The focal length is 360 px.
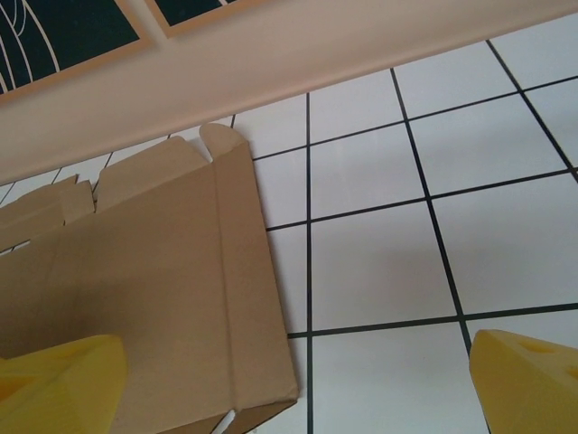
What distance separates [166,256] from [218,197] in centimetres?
7.9

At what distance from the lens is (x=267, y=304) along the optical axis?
0.278 m

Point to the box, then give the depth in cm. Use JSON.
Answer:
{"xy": [153, 289], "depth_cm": 32.8}

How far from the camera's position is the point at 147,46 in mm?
431

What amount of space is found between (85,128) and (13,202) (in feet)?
0.501

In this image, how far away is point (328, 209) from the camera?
313 millimetres

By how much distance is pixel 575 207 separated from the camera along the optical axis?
0.784ft

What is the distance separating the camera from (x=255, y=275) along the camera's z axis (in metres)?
0.298

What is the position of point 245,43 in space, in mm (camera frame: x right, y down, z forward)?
(-52, -210, 422)

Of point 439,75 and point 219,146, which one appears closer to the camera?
point 439,75

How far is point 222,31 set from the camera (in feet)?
1.355

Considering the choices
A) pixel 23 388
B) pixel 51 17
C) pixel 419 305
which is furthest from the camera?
pixel 51 17

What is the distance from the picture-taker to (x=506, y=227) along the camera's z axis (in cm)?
24.8

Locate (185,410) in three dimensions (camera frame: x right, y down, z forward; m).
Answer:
(-0.072, 0.133, 0.249)

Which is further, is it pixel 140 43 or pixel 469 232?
pixel 140 43

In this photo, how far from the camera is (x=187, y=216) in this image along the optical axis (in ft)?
1.227

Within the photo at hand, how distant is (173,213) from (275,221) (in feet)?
0.410

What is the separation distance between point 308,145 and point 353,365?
0.227 metres
